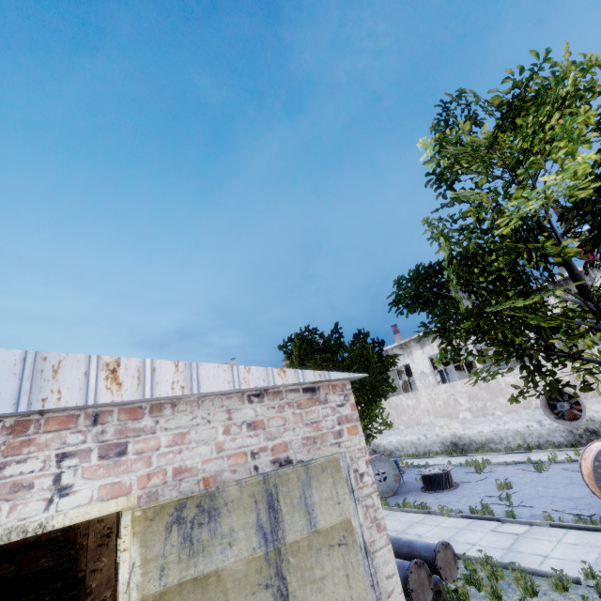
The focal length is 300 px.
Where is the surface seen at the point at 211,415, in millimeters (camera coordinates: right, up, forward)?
(-1155, -1498, 3912)

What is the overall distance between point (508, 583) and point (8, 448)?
10525 millimetres

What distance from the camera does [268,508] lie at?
3514mm

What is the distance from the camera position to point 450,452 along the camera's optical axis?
963 inches

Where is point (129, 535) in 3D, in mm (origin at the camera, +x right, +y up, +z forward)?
(-1678, -2303, 2941)

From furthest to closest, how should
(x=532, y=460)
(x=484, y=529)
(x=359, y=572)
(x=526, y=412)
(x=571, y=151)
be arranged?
(x=526, y=412) > (x=532, y=460) > (x=484, y=529) > (x=571, y=151) > (x=359, y=572)

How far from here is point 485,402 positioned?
2291 centimetres

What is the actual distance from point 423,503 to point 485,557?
6936mm

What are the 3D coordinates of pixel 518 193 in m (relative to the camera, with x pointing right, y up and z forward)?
(4.21, 2.05, 5.79)

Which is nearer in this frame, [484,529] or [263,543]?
[263,543]

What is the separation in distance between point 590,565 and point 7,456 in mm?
11191

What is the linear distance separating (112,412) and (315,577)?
2.96 meters

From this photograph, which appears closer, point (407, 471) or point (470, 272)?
point (470, 272)

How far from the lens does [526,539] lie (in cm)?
915

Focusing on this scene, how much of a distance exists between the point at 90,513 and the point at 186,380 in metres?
1.47

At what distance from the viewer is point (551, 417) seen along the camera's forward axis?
19203mm

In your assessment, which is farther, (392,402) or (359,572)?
(392,402)

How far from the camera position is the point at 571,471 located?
1441 centimetres

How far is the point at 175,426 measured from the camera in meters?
3.62

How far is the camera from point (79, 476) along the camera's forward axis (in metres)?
2.98

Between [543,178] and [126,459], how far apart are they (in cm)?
650

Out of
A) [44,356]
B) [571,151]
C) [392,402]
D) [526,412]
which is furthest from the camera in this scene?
[392,402]

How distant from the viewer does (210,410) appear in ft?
12.9
